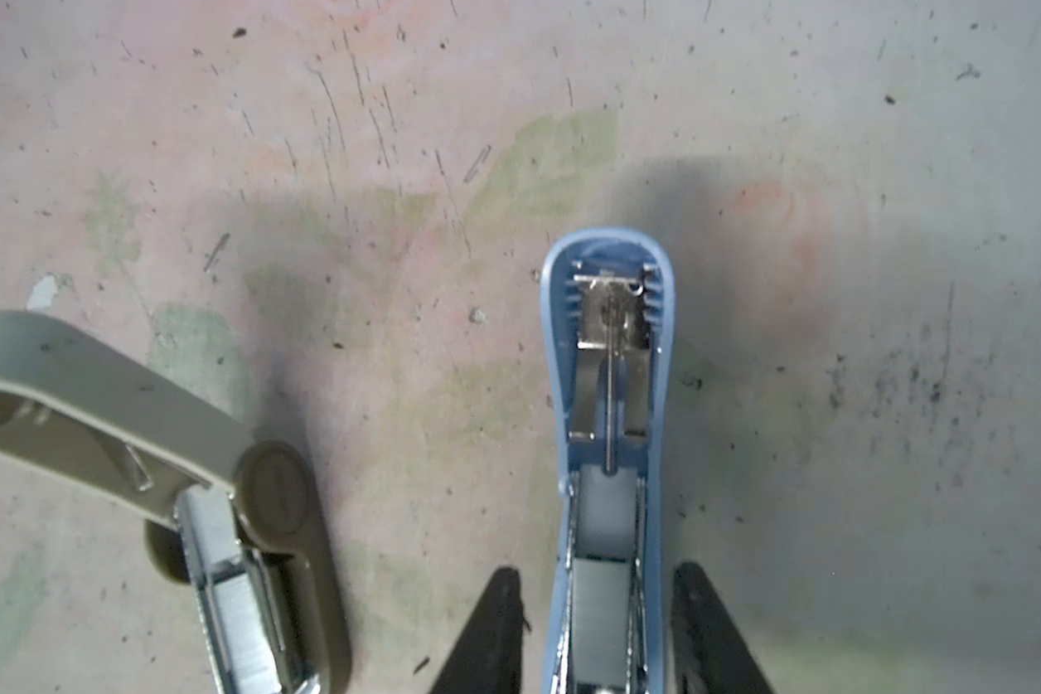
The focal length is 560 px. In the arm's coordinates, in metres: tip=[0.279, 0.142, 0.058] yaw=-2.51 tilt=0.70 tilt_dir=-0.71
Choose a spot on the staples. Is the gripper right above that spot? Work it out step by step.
Staples: at (601, 617)
Spot straight below the gripper: (609, 551)
Offset right in the picture: about -0.002 m
Offset up in the picture: about -0.012 m
Picture right, in the arm's axes = (cos(yaw), sin(yaw)) = (cos(-2.51), sin(-2.51)) = (-0.807, -0.590)
Picture up, in the arm's axes = (-sin(yaw), cos(yaw)) = (0.590, -0.807)
Move = offset right * picture right + offset up * picture up = -0.002 * (-0.807, -0.590) + (-0.012) * (0.590, -0.807) = (-0.005, 0.011) m
New position = tip + move = (0.279, 0.142) + (-0.005, 0.011) = (0.274, 0.153) m
Distance to move = sqrt((-0.005)^2 + 0.011^2) = 0.012 m
Lined up (within 0.02 m)? 0.012 < 0.02, so yes
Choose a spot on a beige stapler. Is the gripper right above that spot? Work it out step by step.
Beige stapler: at (281, 487)
Spot straight below the gripper: (609, 551)
Offset right in the picture: about -0.085 m
Offset up in the picture: about 0.011 m
Picture right, in the arm's axes = (cos(yaw), sin(yaw)) = (cos(-2.51), sin(-2.51)) = (-0.807, -0.590)
Picture up, in the arm's axes = (-sin(yaw), cos(yaw)) = (0.590, -0.807)
Move = offset right * picture right + offset up * picture up = -0.085 * (-0.807, -0.590) + 0.011 * (0.590, -0.807) = (0.075, 0.041) m
New position = tip + move = (0.279, 0.142) + (0.075, 0.041) = (0.354, 0.183) m
Distance to move = sqrt(0.075^2 + 0.041^2) = 0.085 m
Lined up (within 0.02 m)? 0.085 >= 0.02, so no
